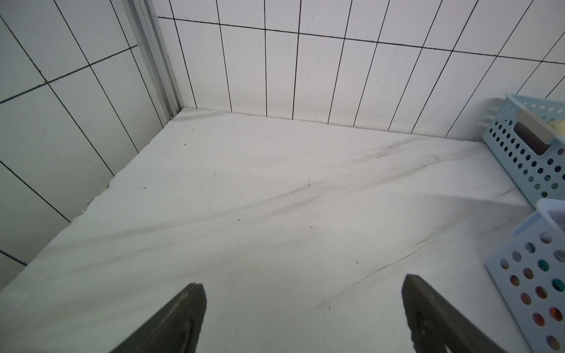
[request] Going by depth from the camera, is pixel 438,124 the nearer one relative to pixel 468,177? (Y/N)
[reply] N
[request] Determine whether pixel 455,266 is positioned at a distance of less than 350 mm from the camera. (Y/N)
[reply] Y
[request] Which is nearest the camera out of pixel 441,84 and pixel 72,145?
[reply] pixel 72,145
